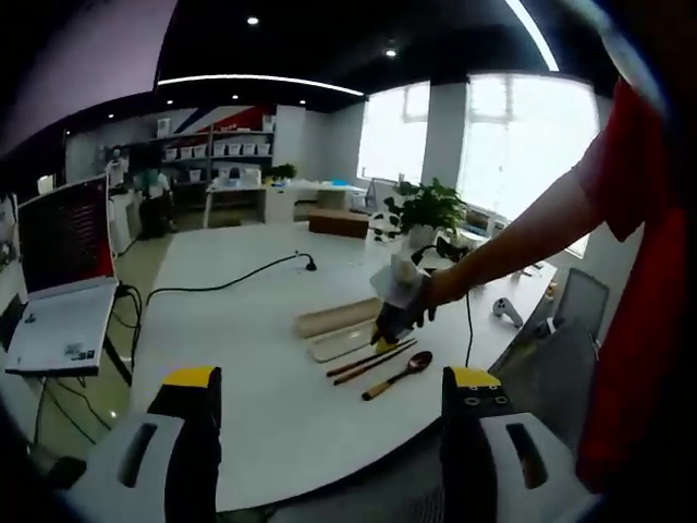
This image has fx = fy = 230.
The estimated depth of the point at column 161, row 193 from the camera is 3.360 metres.
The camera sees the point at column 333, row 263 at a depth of 0.855 metres.
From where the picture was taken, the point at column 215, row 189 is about 2.842 metres away.
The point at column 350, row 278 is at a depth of 0.762 metres.
